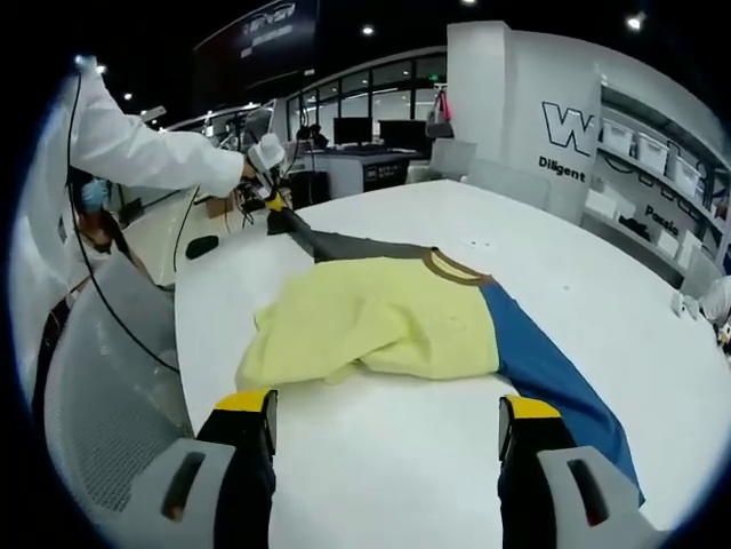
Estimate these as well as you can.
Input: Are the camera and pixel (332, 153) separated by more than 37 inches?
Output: yep
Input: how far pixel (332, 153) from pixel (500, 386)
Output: Close to 101.8 inches.
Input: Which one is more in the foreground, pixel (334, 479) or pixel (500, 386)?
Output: The nearer one is pixel (334, 479).
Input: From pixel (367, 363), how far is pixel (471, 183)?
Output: It's about 44.6 inches.
